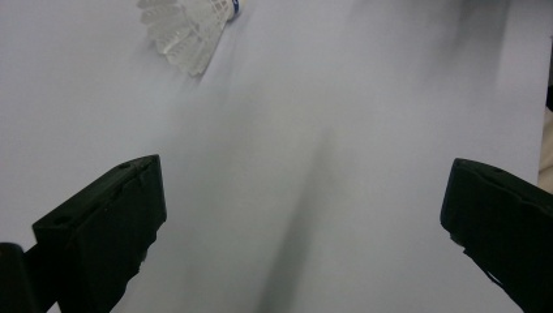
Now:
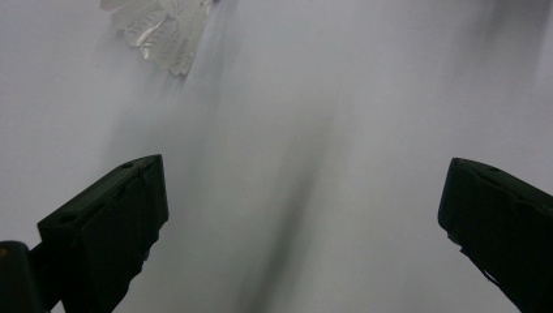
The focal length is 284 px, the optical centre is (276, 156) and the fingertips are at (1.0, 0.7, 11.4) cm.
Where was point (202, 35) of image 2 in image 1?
[217, 47]
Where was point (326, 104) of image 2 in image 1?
[319, 104]
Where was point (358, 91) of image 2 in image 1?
[345, 93]
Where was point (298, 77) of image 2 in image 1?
[294, 80]
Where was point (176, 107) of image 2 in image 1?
[191, 102]
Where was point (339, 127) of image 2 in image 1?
[330, 122]
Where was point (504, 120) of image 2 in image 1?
[472, 119]
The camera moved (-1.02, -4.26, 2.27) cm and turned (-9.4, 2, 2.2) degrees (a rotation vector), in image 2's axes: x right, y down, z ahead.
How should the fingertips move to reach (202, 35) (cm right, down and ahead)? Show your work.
Same point in image 1: (217, 47)
Lens distortion: small
Without the rotation = (217, 47) rotated by (9.4, -2, -2.2) degrees = (196, -9)
Parallax in y = -9 − 35 = -44 px
Pixels from centre = -9 − 156 = -165 px
Depth = (focal length × move down − pixels from centre × move ahead) / parallax = (284 × (-4.26) − (-165) × 2.27) / (-44) = (-1209.84 − (-374.55)) / (-44) = -835.29 / (-44) = 19.0 cm
Right of the camera = (x − centre x) × depth / focal length = (202 − 276) × 19.0 / 284 = -5.0 cm
Down from the camera = (y − centre y) × depth / focal length = (35 − 156) × 19.0 / 284 = -8.1 cm
Offset = (right, down, depth) − fingertips = (-5.0, -8.1, 19.0) − (1.0, 0.7, 11.4) = (-6.0, -8.8, 7.6) cm
Between the fingers? no
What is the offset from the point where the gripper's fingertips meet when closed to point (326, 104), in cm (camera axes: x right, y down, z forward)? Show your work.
Same point in image 1: (319, 104)
Lens distortion: small
Without the rotation = (319, 104) rotated by (9.4, -2, -2.2) degrees = (308, 53)
Parallax in y = 53 − 104 = -51 px
Pixels from centre = 53 − 156 = -103 px
Depth = (focal length × move down − pixels from centre × move ahead) / parallax = (284 × (-4.26) − (-103) × 2.27) / (-51) = (-1209.84 − (-233.81)) / (-51) = -976.03 / (-51) = 19.1 cm
Right of the camera = (x − centre x) × depth / focal length = (326 − 276) × 19.1 / 284 = 3.4 cm
Down from the camera = (y − centre y) × depth / focal length = (104 − 156) × 19.1 / 284 = -3.5 cm
Offset = (right, down, depth) − fingertips = (3.4, -3.5, 19.1) − (1.0, 0.7, 11.4) = (2.4, -4.2, 7.7) cm
Between the fingers? no
